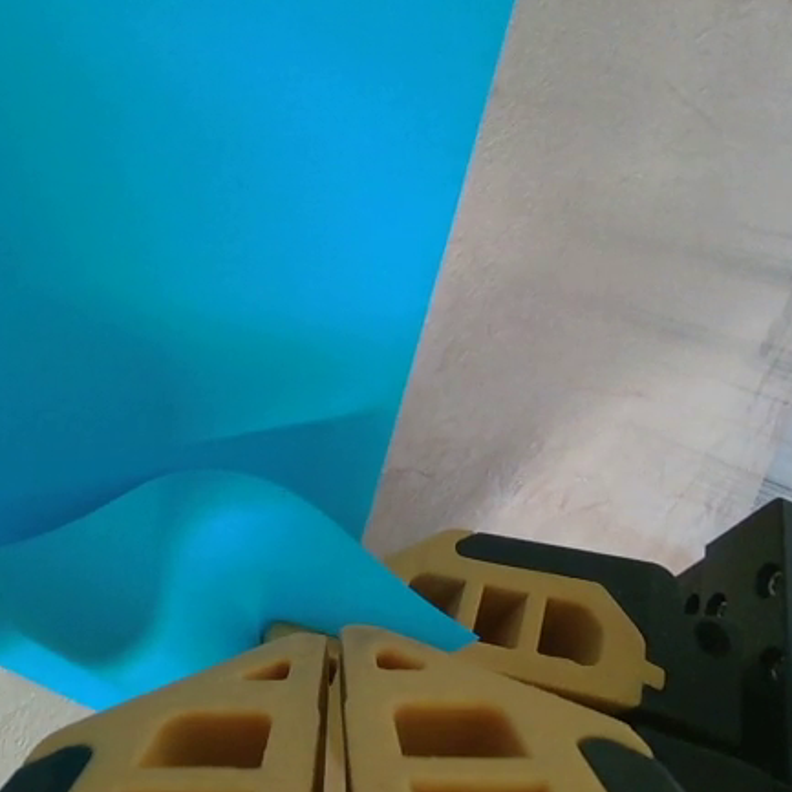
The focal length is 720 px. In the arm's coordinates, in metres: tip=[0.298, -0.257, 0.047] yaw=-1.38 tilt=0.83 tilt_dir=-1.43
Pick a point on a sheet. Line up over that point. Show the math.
Sheet: at (110, 293)
Where the gripper would land: (264, 611)
Gap right in the image ≈ -0.007 m
Gap up in the image ≈ 0.044 m
Image right, in the arm's axes = (cos(yaw), sin(yaw)) = (cos(-1.38), sin(-1.38)) = (0.190, -0.982)
Image up, in the arm's axes = (-sin(yaw), cos(yaw)) = (0.982, 0.190)
Move = gap right * image right + gap up * image up = -0.007 * (0.190, -0.982) + 0.044 * (0.982, 0.190) = (0.042, 0.015) m
Goal = tip + move = (0.298, -0.257) + (0.042, 0.015) = (0.340, -0.242) m
Distance to move = sqrt(0.042^2 + 0.015^2) = 0.045 m
Lined up before the move (within 0.02 m)? 0.045 >= 0.02, so no
